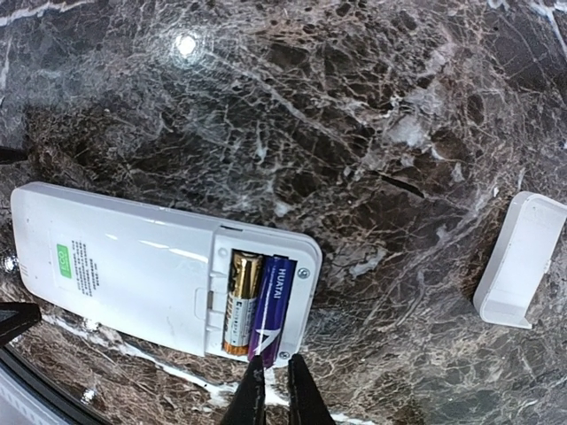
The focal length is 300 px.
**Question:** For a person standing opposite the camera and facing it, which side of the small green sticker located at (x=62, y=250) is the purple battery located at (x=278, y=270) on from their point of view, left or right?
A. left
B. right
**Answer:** A. left

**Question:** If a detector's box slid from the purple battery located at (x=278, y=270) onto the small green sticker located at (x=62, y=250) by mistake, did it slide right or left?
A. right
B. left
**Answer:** B. left

